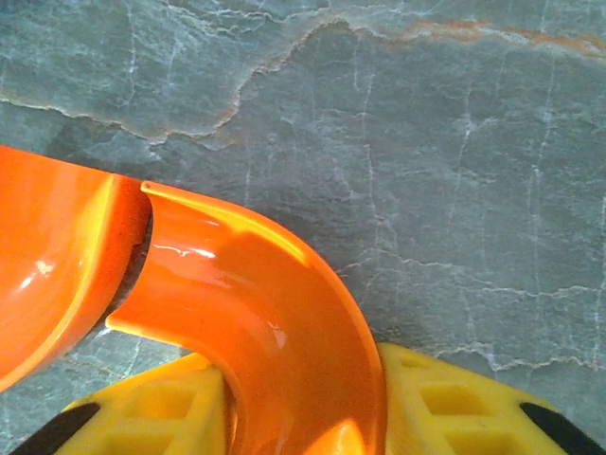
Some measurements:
Depth reading at the surface at 359,272?
Maybe 9.5 centimeters.
The surface at 342,246 — depth?
Maybe 9.5 centimeters.
From where this photo was taken, how far away is the surface at 416,369?
About 7.8 centimeters from the camera.
So how far away from us is the surface at 452,18 in this picture?
Around 9.6 centimeters.
depth from camera for the surface at 440,77
I'd estimate 9.6 centimeters.
